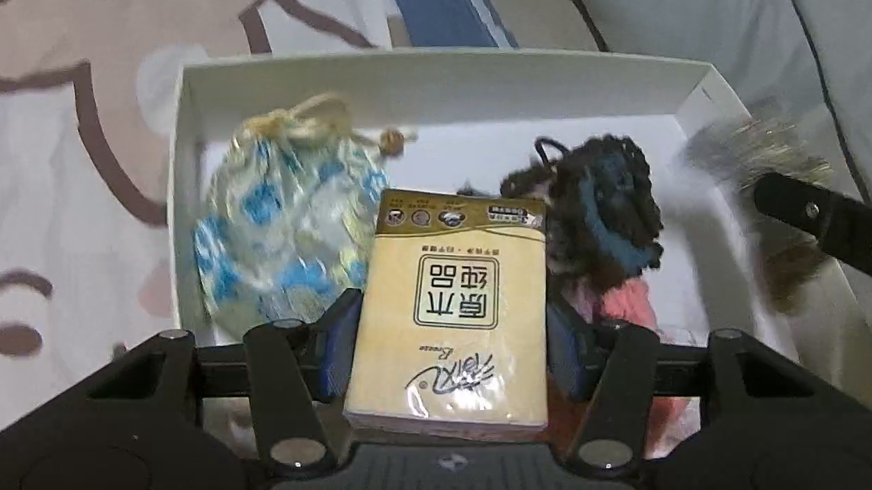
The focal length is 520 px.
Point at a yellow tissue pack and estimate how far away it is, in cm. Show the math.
Pixel: (450, 340)
Endpoints: (362, 308), (544, 322)
Apparent span = sqrt((544 - 362)**2 + (322 - 308)**2) = 183 px
Real span ~ 4.8 cm
Distance = focal length * real span / apparent span = 520 * 4.8 / 183 = 13.6 cm
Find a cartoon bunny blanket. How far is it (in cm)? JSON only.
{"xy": [52, 6], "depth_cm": 23.3}
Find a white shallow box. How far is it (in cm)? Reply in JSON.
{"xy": [478, 107], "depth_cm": 26.5}
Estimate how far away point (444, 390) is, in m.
0.12
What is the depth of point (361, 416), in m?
0.12
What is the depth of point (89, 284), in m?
0.17
